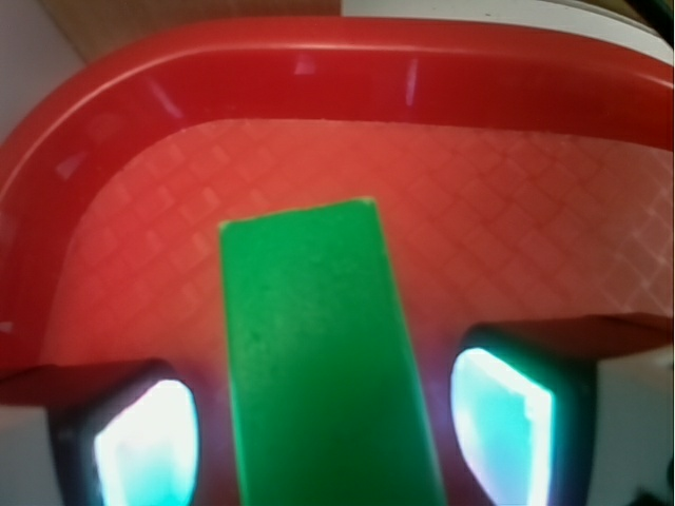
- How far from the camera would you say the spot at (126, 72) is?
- 75 millimetres
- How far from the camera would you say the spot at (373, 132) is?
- 86 millimetres
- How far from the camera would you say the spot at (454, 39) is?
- 72 millimetres
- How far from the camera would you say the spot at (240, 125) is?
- 87 millimetres
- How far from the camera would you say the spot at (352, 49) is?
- 73 millimetres
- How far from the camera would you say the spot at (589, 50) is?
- 70 millimetres
